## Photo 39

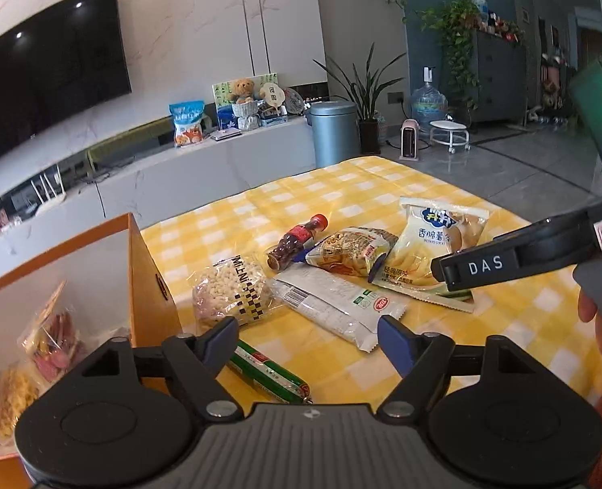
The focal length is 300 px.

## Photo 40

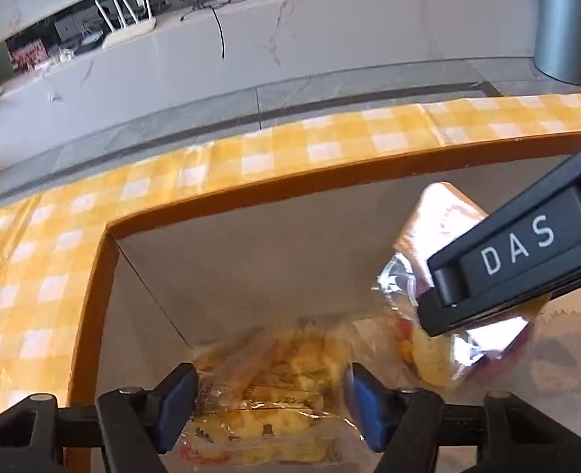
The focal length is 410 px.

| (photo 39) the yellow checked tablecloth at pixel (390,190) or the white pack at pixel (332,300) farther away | The yellow checked tablecloth |
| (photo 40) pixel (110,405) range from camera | 8.6 cm |
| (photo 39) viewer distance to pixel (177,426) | 5.0 cm |
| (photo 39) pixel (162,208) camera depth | 140.3 cm |
